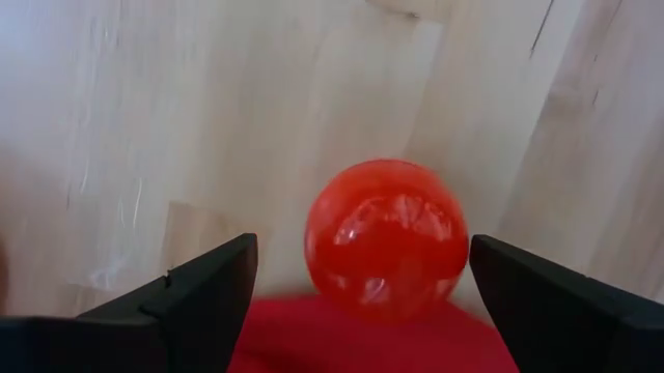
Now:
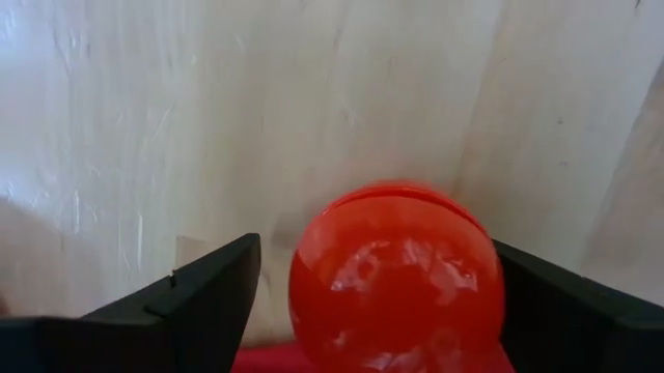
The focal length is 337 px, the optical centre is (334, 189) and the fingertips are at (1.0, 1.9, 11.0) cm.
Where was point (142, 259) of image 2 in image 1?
[137, 221]
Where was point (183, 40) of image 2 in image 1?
[195, 50]
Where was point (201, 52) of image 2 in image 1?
[209, 61]
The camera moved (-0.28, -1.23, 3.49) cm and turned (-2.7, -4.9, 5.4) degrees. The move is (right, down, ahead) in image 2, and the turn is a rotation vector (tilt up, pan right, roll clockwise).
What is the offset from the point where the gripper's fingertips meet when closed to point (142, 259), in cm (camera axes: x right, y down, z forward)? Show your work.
Same point in image 1: (137, 221)
Lens distortion: small
With the camera's turn undone = (137, 221) rotated by (2.7, 4.9, -5.4) degrees = (178, 220)
Parallax in y = 220 - 259 = -39 px
Pixels from centre = 220 - 189 = 31 px
Depth = (focal length * move down - pixels from centre * move ahead) / parallax = (337 * (-1.23) - 31 * 3.49) / (-39) = (-414.51 - 108.19) / (-39) = -522.7 / (-39) = 13.4 cm
Right of the camera = (x - centre x) * depth / focal length = (142 - 334) * 13.4 / 337 = -7.6 cm
Down from the camera = (y - centre y) * depth / focal length = (259 - 189) * 13.4 / 337 = 2.8 cm
Offset = (right, down, depth) - fingertips = (-7.6, 2.8, 13.4) - (1.0, 1.9, 11.0) = (-8.6, 0.9, 2.4) cm
Would closing now pinch that exact spot? no
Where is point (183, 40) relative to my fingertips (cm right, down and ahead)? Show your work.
Same point in image 1: (195, 50)
Lens distortion: small
With the camera's turn undone = (195, 50) rotated by (2.7, 4.9, -5.4) degrees = (212, 48)
Parallax in x = 212 - 183 = 29 px
Pixels from centre = 212 - 334 = -122 px
Depth = (focal length * move right - pixels from centre * move ahead) / parallax = (337 * (-0.28) - (-122) * 3.49) / 29 = (-94.36 - (-425.78)) / 29 = 331.42 / 29 = 11.4 cm
Right of the camera = (x - centre x) * depth / focal length = (183 - 334) * 11.4 / 337 = -5.1 cm
Down from the camera = (y - centre y) * depth / focal length = (40 - 189) * 11.4 / 337 = -5.0 cm
Offset = (right, down, depth) - fingertips = (-5.1, -5.0, 11.4) - (1.0, 1.9, 11.0) = (-6.1, -6.9, 0.4) cm
Would closing now pinch that exact spot? no
